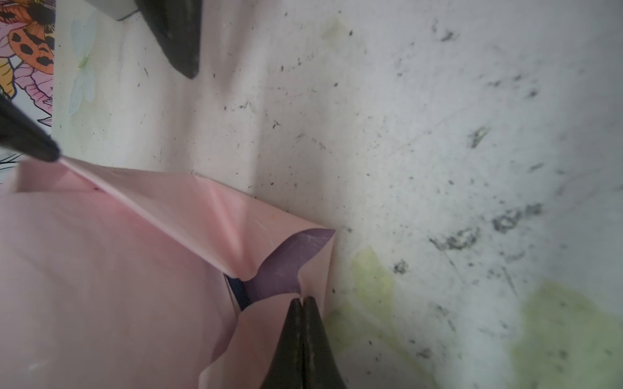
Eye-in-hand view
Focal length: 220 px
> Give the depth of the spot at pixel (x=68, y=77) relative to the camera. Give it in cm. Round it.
Roughly 28cm.
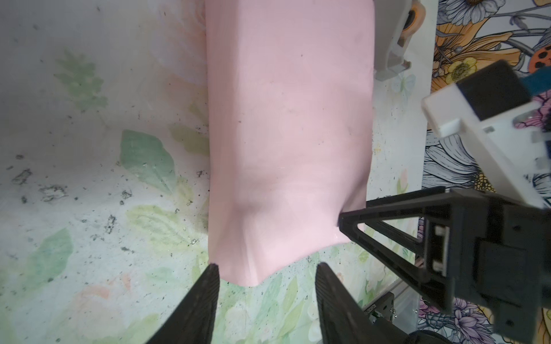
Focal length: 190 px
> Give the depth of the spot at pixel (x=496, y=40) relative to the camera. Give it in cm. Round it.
Roughly 46cm.
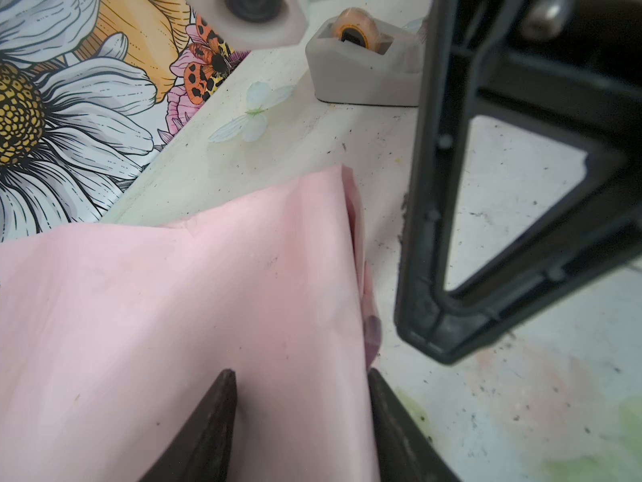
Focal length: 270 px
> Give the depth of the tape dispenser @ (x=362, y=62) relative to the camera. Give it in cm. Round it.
Roughly 23cm.
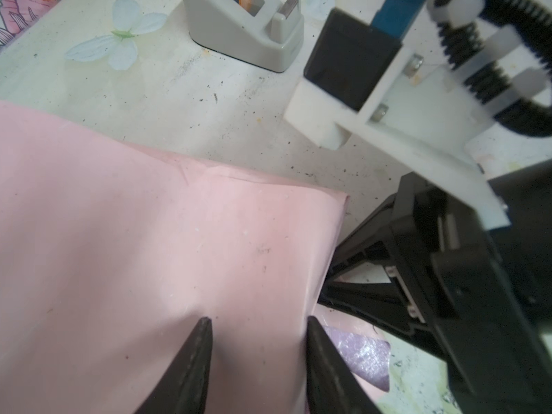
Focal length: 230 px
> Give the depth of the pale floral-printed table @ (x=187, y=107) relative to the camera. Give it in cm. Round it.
Roughly 22cm.
